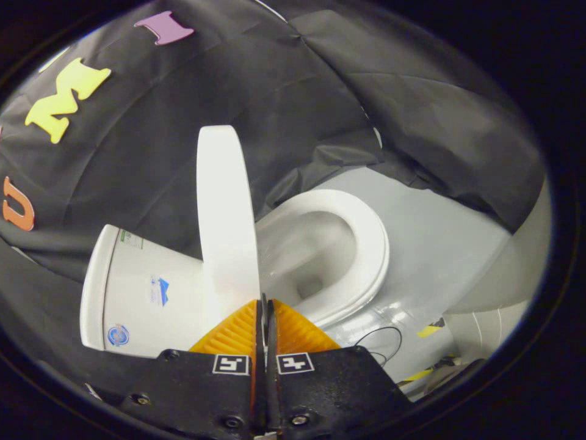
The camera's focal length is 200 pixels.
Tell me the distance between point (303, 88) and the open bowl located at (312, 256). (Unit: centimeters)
81.1
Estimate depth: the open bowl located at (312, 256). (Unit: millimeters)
576
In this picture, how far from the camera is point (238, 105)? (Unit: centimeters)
70.5
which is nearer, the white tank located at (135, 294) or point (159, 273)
white tank located at (135, 294)
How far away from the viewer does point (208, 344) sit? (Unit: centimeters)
7.1
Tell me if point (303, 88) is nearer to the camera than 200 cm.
yes
